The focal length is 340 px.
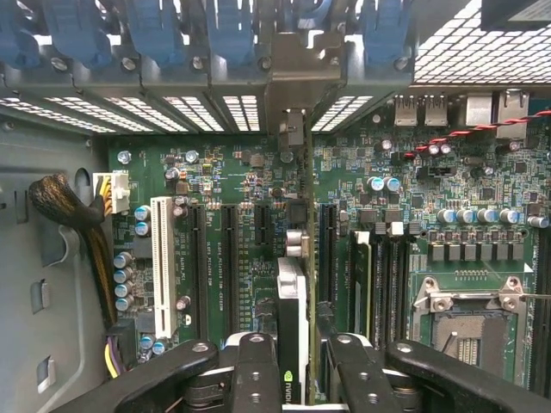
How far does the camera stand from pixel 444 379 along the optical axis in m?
0.082

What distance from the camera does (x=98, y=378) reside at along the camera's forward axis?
0.675 ft

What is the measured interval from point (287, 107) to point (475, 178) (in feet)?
0.501

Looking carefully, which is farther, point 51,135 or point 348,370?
point 51,135

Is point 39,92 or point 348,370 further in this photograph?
point 39,92

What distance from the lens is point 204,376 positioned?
0.092m

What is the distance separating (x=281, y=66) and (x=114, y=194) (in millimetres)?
132

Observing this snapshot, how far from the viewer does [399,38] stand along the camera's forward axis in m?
0.090

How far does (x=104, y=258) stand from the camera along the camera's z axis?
20.2 centimetres

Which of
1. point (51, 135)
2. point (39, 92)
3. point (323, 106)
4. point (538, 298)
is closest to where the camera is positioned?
point (39, 92)

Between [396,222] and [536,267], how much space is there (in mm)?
108

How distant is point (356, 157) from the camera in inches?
8.35

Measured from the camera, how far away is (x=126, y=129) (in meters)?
0.182

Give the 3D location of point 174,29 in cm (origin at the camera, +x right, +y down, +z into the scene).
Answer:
(-2.7, -4.8, 9.0)

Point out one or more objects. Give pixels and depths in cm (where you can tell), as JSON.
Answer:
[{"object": "motherboard", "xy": [215, 164], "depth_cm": 21.1}, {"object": "gpu", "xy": [294, 319]}]

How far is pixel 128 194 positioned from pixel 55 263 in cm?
5.7

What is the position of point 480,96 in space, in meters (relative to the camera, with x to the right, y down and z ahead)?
(0.113, -0.062, 0.183)

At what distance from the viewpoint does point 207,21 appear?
0.287ft
